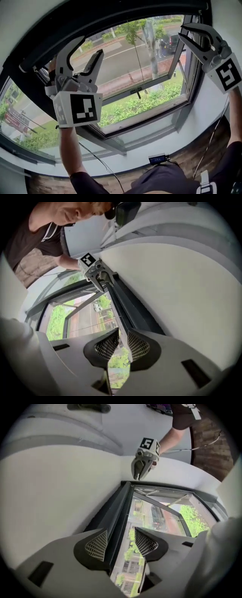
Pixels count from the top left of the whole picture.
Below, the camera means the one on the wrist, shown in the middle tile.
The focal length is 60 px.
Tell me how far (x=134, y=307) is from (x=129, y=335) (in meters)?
0.194

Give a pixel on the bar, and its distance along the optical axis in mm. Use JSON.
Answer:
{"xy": [128, 304], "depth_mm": 297}

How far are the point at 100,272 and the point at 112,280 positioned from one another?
2.89 inches

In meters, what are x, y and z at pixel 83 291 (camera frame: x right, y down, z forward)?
(-0.357, -0.080, 0.476)

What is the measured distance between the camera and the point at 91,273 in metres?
0.238

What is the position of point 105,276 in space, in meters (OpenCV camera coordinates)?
(-0.084, -0.125, 0.279)

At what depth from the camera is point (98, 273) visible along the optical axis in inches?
9.90

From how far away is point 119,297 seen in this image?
0.334m

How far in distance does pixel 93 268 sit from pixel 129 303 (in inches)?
9.89

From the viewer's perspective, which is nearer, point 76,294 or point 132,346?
point 132,346

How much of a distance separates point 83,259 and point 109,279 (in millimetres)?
159

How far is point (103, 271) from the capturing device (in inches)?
10.31

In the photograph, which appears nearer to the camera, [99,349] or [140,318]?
[99,349]

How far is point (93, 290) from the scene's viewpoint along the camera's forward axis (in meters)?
0.511

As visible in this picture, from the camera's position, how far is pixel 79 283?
0.455 meters

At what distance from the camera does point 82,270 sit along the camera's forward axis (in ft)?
0.743

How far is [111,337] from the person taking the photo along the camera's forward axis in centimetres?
8.3
